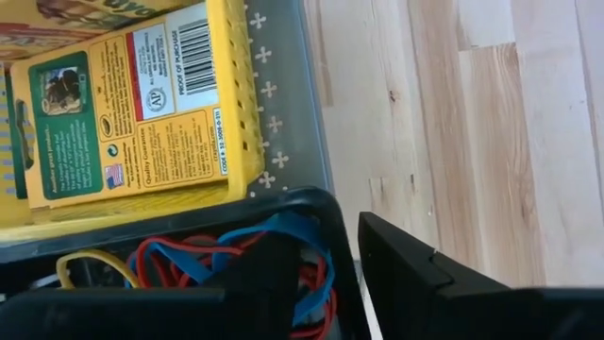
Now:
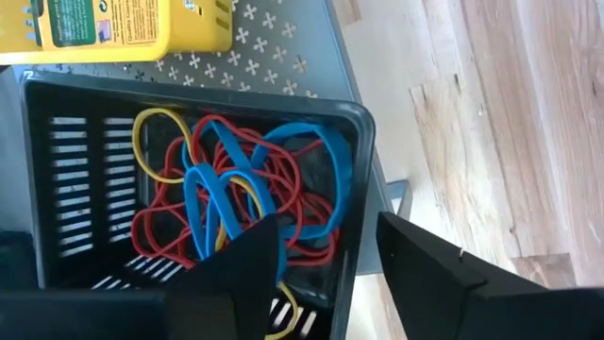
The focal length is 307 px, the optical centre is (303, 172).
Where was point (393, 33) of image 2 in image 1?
[360, 125]
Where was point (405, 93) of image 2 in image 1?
[364, 183]
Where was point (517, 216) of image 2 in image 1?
hidden
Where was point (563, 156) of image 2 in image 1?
[496, 266]
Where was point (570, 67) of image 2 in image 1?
[505, 189]
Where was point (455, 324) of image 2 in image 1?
on the gripper
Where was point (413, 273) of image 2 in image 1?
on the gripper
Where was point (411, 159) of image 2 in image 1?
hidden
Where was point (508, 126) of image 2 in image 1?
[452, 230]
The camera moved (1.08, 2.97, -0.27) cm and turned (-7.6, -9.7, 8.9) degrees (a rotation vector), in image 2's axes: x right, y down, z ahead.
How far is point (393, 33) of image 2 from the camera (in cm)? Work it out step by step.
Match in image 1: (360, 125)
Lens distortion: small
With the camera's turn undone = (360, 125) rotated by (7.6, 9.7, -8.9) degrees = (407, 66)
Disparity in y = 66 - 33 = 33 px
Pixels from centre = 66 - 172 = -106 px
Depth = (focal length * move down - pixels from centre * move ahead) / disparity = (307 * 2.97 - (-106) * (-0.27)) / 33 = (911.79 - 28.62) / 33 = 883.17 / 33 = 26.8 cm
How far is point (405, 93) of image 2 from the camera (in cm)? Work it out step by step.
Match in image 1: (364, 183)
Lens distortion: small
With the camera's turn undone = (364, 183) rotated by (7.6, 9.7, -8.9) degrees = (419, 127)
Disparity in y = 127 - 93 = 34 px
Pixels from centre = 127 - 172 = -45 px
Depth = (focal length * move down - pixels from centre * move ahead) / disparity = (307 * 2.97 - (-45) * (-0.27)) / 34 = (911.79 - 12.15) / 34 = 899.64 / 34 = 26.5 cm
